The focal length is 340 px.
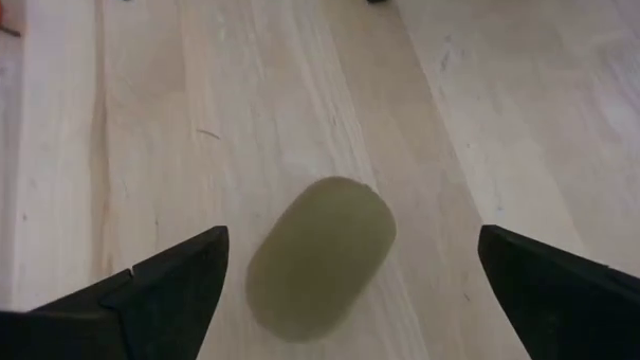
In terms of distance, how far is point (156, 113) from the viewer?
0.644 ft

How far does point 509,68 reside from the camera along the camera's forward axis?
0.691 ft

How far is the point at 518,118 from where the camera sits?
7.82 inches

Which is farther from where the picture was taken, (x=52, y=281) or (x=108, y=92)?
(x=108, y=92)

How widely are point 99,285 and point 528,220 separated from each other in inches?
7.43

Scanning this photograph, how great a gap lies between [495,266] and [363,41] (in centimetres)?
16.4

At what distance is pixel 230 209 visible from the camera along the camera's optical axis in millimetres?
179

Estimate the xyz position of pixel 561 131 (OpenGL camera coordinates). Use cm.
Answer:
(13.9, 2.8, -19.6)

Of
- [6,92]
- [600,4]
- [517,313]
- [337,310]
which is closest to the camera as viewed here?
[517,313]

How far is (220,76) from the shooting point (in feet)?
0.674

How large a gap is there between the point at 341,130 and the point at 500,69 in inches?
4.28

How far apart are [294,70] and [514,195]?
144 millimetres

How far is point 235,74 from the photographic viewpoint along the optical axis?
20.6cm

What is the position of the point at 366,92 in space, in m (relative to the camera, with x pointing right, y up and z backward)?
(0.028, 0.052, -0.204)

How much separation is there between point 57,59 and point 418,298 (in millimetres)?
249

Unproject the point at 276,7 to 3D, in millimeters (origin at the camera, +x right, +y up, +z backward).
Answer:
(-29, 113, -224)

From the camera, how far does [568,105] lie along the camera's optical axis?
0.663 ft

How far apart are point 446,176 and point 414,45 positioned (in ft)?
0.290

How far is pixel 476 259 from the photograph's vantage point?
171mm

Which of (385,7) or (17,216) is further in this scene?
(385,7)

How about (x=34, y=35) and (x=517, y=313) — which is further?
(x=34, y=35)

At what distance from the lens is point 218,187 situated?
0.183m

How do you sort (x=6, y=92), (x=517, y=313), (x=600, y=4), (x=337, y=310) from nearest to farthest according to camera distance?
(x=517, y=313)
(x=337, y=310)
(x=6, y=92)
(x=600, y=4)
